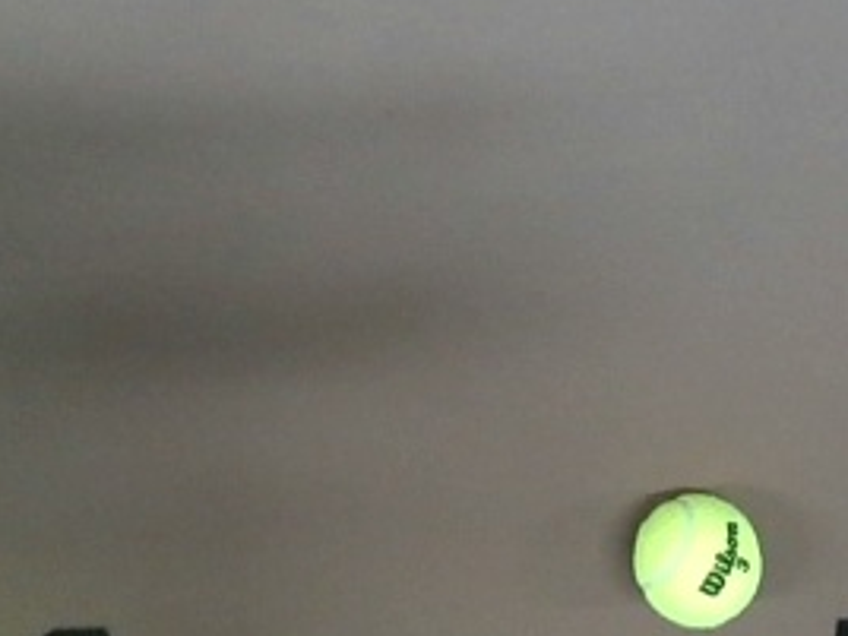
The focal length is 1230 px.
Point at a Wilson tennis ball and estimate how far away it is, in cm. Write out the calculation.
Pixel: (694, 545)
Edges: (697, 495), (697, 628)
Span in the image = 628 - 495 = 133 px
Actual span: about 6.8 cm
Depth = focal length * actual span / span in the image = 1230 * 6.8 / 133 = 62.9 cm
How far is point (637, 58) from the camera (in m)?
0.628
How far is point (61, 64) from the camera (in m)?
0.631
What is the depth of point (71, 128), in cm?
63.9
